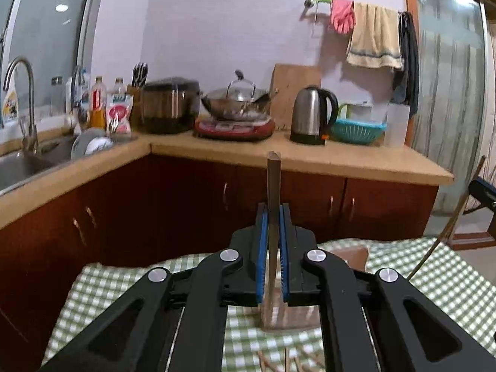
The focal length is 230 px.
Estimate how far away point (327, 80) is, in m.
1.190
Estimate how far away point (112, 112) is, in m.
0.888
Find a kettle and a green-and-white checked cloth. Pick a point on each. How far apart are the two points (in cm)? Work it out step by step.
Kettle: pixel (310, 127), depth ≈ 90.5 cm
Green-and-white checked cloth: pixel (446, 279), depth ≈ 40.6 cm
Offset across the image ≈ 53.1 cm
Depth offset = 90.5 − 40.6 = 49.9 cm
Distance = √(offset across the image² + depth offset²) = √(53.1² + 49.9²) = 72.9 cm
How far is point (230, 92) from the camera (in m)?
0.878
